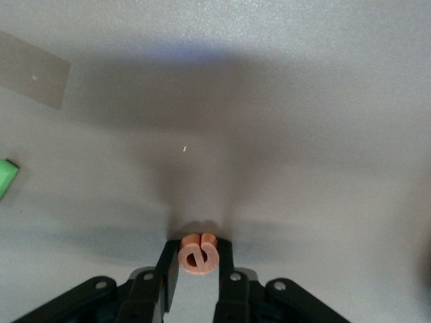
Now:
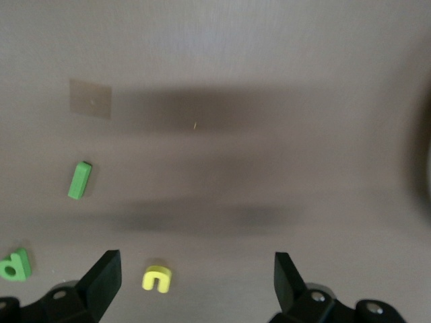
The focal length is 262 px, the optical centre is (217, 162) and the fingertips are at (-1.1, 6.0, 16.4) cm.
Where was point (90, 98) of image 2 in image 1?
[31, 70]
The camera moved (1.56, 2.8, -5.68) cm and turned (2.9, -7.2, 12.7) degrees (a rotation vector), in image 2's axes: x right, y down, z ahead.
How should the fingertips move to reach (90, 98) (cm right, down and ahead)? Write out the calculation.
Match in image 1: (31, 70)
Lens distortion: small
Without the rotation = (31, 70) rotated by (-2.9, 7.2, -12.7) degrees = (66, 127)
Shift in y = 127 - 98 = 29 px
Pixels from centre = 127 - 162 = -35 px
Depth = (focal length · move down - pixels from centre · move ahead) / shift = (262 · 2.8 - (-35) · (-5.68)) / 29 = (733.6 - 198.8) / 29 = 534.8 / 29 = 18.4 cm
Right of the camera = (x - centre x) · depth / focal length = (90 - 217) · 18.4 / 262 = -8.9 cm
Down from the camera = (y - centre y) · depth / focal length = (98 - 162) · 18.4 / 262 = -4.5 cm
Offset = (right, down, depth) - fingertips = (-8.9, -4.5, 18.4) - (-1.1, 6.0, 16.4) = (-7.8, -10.5, 2.0) cm
Between the fingers? no
